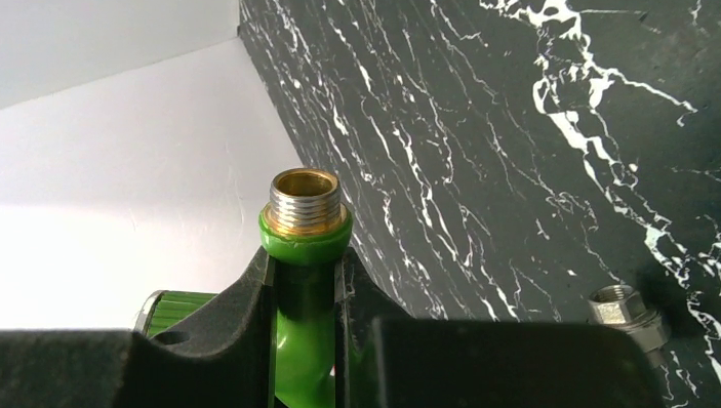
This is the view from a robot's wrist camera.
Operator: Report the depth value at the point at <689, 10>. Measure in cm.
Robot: The estimated depth of the point at <689, 10> from the camera is 19.1 cm.
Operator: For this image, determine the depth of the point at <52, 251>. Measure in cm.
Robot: The point at <52, 251> sits 72.9 cm from the camera.
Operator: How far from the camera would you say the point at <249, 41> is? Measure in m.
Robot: The distance from the camera to the point at <249, 41> is 0.819 m.
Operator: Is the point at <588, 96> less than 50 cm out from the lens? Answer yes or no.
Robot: yes
